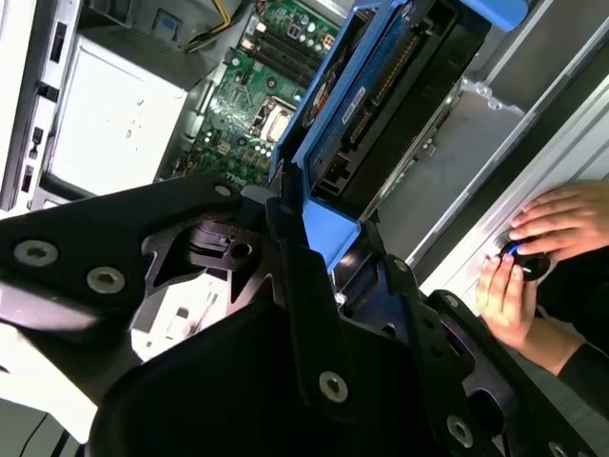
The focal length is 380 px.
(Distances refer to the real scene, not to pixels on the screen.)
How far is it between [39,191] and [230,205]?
27.8cm

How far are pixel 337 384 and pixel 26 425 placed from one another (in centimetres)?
146.7

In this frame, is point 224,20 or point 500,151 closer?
point 500,151

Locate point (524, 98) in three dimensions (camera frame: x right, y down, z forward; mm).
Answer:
(180, -104, 303)

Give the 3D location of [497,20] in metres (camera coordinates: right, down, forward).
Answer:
(0.061, -0.064, 0.117)

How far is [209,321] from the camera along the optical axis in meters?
0.589

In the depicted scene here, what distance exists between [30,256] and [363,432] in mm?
64

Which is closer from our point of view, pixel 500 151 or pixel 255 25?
pixel 500 151

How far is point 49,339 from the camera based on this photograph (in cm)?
6.2

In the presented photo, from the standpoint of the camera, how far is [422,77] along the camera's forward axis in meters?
0.125

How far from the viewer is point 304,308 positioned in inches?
3.06

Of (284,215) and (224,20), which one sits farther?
(224,20)

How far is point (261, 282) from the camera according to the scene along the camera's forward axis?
9.6 centimetres

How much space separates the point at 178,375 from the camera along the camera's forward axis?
0.060 m

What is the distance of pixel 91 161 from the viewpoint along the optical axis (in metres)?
0.300

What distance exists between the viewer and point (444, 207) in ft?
1.197

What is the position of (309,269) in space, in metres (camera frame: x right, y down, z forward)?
(0.002, 0.010, 0.090)

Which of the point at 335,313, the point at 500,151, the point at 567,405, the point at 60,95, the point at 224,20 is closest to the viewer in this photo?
the point at 335,313

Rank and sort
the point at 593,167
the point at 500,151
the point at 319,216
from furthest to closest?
the point at 593,167, the point at 500,151, the point at 319,216

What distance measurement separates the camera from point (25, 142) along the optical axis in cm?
27.8

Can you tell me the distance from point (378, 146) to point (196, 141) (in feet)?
1.145

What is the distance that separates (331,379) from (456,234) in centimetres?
29.9

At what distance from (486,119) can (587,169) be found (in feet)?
0.797
